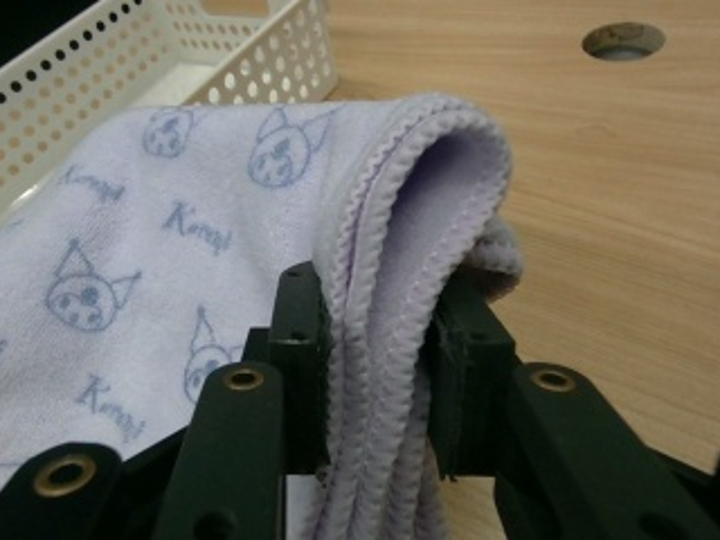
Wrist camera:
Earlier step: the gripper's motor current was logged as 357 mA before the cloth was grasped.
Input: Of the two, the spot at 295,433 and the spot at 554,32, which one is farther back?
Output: The spot at 554,32.
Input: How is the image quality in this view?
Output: Slightly soft and grainy, but clear enough
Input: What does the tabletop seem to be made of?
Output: It seems to be made of light wood or a wood-grain laminate.
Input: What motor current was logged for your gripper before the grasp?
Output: 357 mA
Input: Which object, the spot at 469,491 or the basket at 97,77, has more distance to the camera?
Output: The basket at 97,77.
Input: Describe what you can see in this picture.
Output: Your dark gripper is pinching a folded pale lavender cloth printed with blue cartoon faces, above a light wood-look table with a cream perforated basket behind it.
